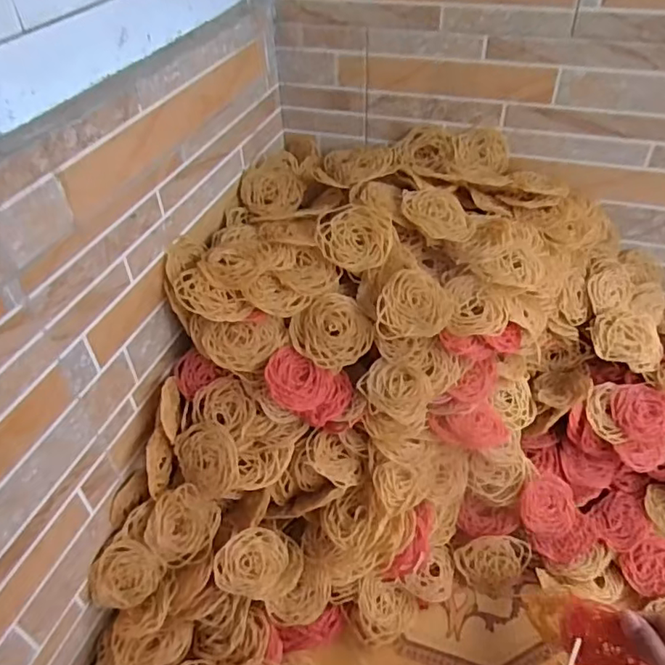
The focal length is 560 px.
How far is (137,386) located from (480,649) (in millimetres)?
385

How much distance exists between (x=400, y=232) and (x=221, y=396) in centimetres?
22.5

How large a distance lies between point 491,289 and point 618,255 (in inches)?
8.80

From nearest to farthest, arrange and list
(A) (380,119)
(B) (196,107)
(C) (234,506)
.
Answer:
(B) (196,107) < (C) (234,506) < (A) (380,119)

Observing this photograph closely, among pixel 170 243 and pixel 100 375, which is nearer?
pixel 100 375

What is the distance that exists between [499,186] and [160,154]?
319 mm

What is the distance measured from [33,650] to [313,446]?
26.0cm

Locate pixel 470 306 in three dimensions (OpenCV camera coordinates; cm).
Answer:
(11.9, -2.3, 47.9)

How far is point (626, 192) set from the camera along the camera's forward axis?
1.981ft

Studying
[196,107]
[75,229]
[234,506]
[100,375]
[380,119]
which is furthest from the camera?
[380,119]

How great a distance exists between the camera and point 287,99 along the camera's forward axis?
2.088 feet

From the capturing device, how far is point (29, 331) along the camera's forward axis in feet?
1.151

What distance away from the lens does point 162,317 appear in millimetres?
492

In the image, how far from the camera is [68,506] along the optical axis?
423 mm

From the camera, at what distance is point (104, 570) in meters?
0.469

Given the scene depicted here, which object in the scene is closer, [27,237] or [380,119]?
[27,237]

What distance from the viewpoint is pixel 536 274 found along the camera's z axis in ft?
1.649

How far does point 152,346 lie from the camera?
488mm

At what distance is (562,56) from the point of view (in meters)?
0.522

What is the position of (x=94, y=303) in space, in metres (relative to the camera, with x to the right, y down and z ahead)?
(-0.172, -0.021, 0.403)

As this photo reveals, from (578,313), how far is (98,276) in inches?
18.08

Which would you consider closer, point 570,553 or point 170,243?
point 170,243

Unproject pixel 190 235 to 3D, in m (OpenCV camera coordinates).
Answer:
(-0.129, -0.088, 0.506)
